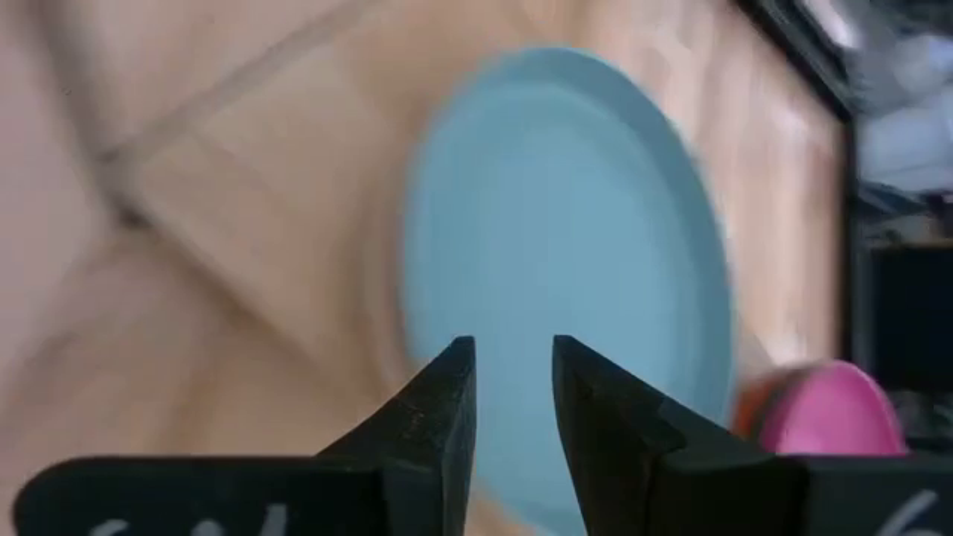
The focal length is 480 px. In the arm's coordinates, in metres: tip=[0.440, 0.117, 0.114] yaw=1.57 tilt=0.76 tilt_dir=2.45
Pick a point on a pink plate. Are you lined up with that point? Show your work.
Pink plate: at (831, 417)
Where the gripper would land, going straight down: (390, 359)
Error right in the image ≈ 0.268 m
Error up in the image ≈ -0.032 m
Image right, in the arm's axes = (cos(yaw), sin(yaw)) = (cos(1.57), sin(1.57)) = (0.001, 1.000)
Image up, in the arm's axes = (-sin(yaw), cos(yaw)) = (-1.000, 0.001)
Move = error right * image right + error up * image up = 0.268 * (0.001, 1.000) + (-0.032) * (-1.000, 0.001) = (0.032, 0.268) m
New position = tip + move = (0.440, 0.117) + (0.032, 0.268) = (0.472, 0.385) m
Length of the move = sqrt(0.032^2 + 0.268^2) = 0.270 m
Lined up (within 0.02 m)? 0.270 >= 0.02, so no
